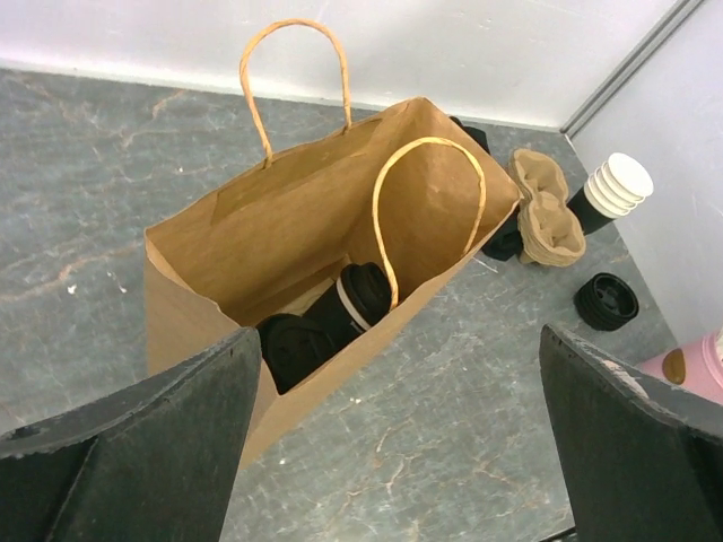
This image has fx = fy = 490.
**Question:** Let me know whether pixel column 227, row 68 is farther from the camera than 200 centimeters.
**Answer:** no

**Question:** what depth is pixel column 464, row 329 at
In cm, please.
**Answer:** approximately 69.0 centimeters

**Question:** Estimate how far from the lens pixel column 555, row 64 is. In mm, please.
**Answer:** approximately 897 millimeters

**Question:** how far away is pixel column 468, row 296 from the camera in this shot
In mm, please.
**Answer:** approximately 722 millimeters

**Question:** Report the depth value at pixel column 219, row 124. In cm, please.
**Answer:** approximately 72.3 centimeters

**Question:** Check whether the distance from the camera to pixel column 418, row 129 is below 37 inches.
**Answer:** yes

